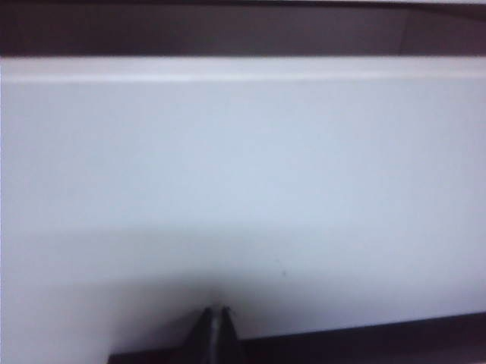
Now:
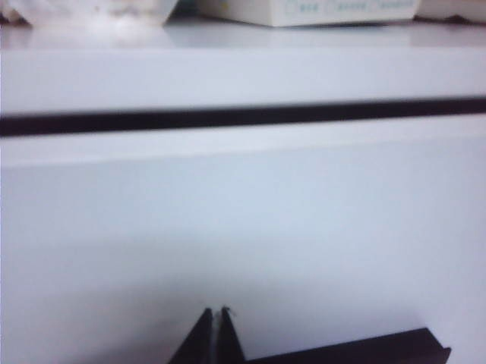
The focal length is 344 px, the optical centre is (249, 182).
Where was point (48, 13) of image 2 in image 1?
out of view
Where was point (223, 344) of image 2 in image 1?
on the gripper
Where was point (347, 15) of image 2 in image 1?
out of view
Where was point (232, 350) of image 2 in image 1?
on the gripper
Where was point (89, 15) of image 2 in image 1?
out of view
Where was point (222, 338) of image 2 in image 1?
on the gripper
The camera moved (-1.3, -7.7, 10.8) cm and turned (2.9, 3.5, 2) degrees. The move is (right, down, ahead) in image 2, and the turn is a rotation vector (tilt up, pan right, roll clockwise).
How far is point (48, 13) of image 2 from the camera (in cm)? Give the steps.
Match in image 1: out of view, so can't triangulate
Depth by eye ~ 15.0 cm
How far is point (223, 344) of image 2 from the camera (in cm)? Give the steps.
Match in image 1: it moves with the camera, so can't triangulate
Depth by eye ~ 8.2 cm
